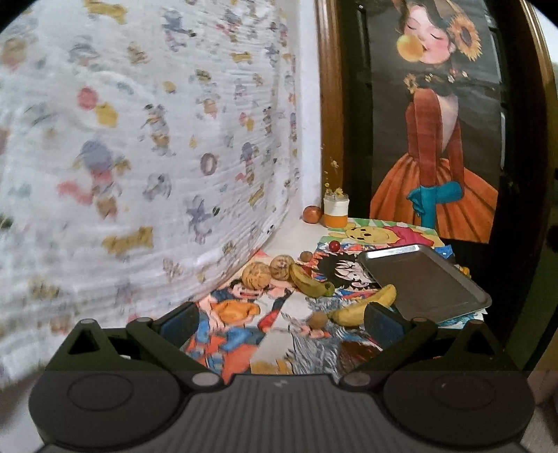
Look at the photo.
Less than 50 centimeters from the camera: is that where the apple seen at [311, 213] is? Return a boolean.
false
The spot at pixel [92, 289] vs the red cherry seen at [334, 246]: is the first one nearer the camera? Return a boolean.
true
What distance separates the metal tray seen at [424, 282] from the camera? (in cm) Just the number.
47.8
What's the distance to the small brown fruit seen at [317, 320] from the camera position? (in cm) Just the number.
36.5
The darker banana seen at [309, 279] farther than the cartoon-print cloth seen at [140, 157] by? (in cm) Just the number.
20.3
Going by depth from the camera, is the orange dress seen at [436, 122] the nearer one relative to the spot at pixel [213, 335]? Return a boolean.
false
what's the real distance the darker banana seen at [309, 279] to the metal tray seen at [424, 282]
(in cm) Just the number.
24.9
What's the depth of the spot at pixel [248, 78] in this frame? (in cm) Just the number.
43.0
